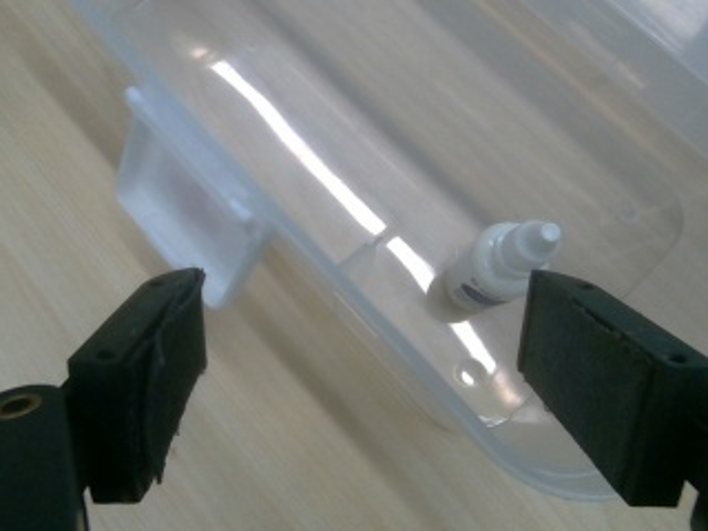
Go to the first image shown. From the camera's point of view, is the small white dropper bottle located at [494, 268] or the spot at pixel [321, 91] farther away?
the spot at pixel [321, 91]
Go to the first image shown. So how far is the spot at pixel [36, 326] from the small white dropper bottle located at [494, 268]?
21.6cm
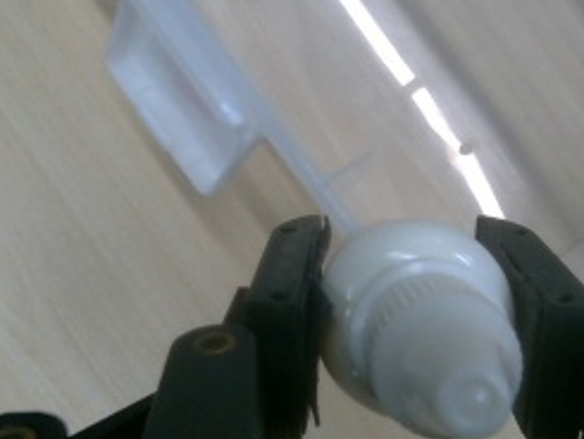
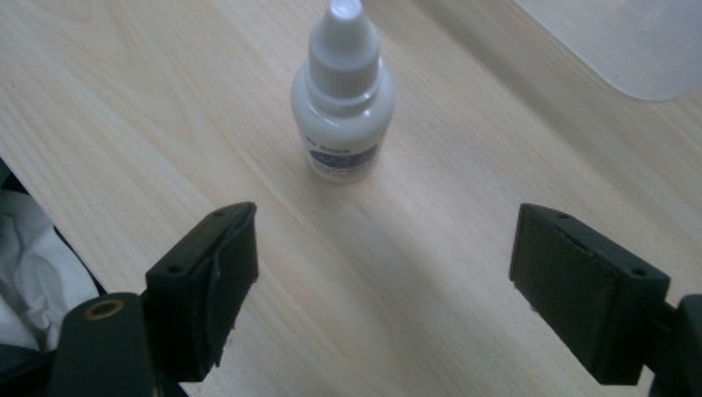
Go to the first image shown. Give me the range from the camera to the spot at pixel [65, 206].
24.1cm
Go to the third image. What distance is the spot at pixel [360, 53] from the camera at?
7.7cm
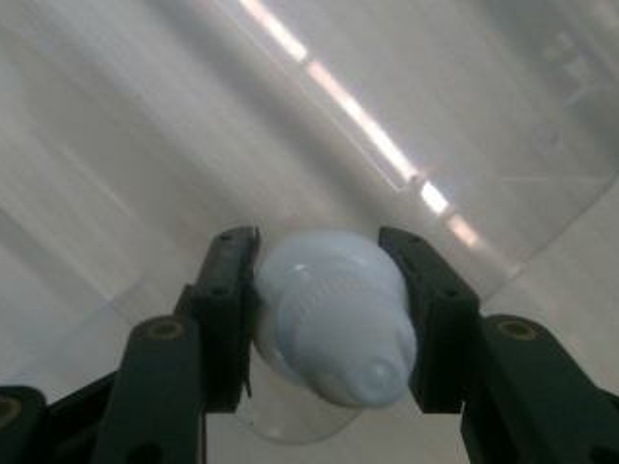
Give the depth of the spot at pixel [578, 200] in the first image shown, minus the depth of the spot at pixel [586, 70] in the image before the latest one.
9.8cm
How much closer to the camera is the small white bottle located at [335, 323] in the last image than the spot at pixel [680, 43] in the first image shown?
22.3cm
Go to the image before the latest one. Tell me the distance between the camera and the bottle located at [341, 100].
9.0cm
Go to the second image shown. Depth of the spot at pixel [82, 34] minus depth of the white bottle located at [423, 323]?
20.0cm
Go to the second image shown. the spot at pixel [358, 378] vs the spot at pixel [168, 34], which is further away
the spot at pixel [168, 34]
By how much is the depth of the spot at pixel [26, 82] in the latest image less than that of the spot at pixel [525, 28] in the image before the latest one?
3.5cm
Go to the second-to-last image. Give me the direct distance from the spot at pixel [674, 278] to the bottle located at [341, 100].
15.7cm
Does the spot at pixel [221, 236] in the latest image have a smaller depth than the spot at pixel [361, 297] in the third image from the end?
no
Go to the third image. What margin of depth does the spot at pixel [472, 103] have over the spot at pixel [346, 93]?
7.0cm
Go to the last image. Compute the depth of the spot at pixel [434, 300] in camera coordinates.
7.5cm
